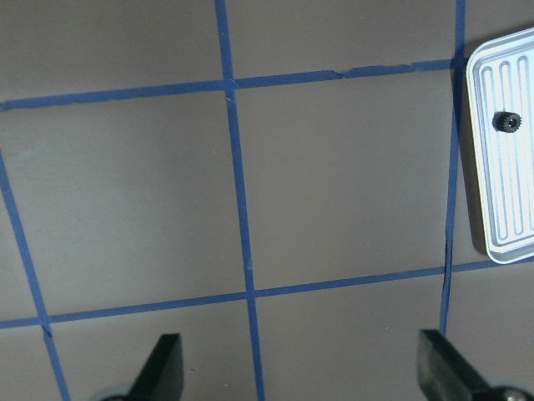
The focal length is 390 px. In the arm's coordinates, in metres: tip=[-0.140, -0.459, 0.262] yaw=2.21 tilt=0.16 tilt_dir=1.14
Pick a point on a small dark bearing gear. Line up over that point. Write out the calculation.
Small dark bearing gear: at (506, 121)
Spot straight below the gripper: (260, 195)
Error right in the picture ≈ 0.267 m
Error up in the picture ≈ 0.076 m
Picture right, in the arm's axes = (cos(yaw), sin(yaw)) = (cos(2.21), sin(2.21)) = (-0.597, 0.803)
Picture up, in the arm's axes = (-sin(yaw), cos(yaw)) = (-0.803, -0.597)
Move = error right × picture right + error up × picture up = 0.267 × (-0.597, 0.803) + 0.076 × (-0.803, -0.597) = (-0.220, 0.169) m
Target = tip + move = (-0.140, -0.459) + (-0.220, 0.169) = (-0.360, -0.290) m
Distance to move = √((-0.220)² + 0.169²) = 0.277 m
Lined up before the move (within 0.02 m)? 0.277 ≥ 0.02, so no
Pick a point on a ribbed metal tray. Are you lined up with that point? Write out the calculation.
Ribbed metal tray: at (499, 73)
Spot straight below the gripper: (260, 195)
Error right in the picture ≈ 0.257 m
Error up in the picture ≈ 0.127 m
Picture right, in the arm's axes = (cos(yaw), sin(yaw)) = (cos(2.21), sin(2.21)) = (-0.597, 0.803)
Picture up, in the arm's axes = (-sin(yaw), cos(yaw)) = (-0.803, -0.597)
Move = error right × picture right + error up × picture up = 0.257 × (-0.597, 0.803) + 0.127 × (-0.803, -0.597) = (-0.255, 0.131) m
Target = tip + move = (-0.140, -0.459) + (-0.255, 0.131) = (-0.395, -0.328) m
Distance to move = √((-0.255)² + 0.131²) = 0.287 m
Lined up (within 0.02 m)? 0.287 ≥ 0.02, so no
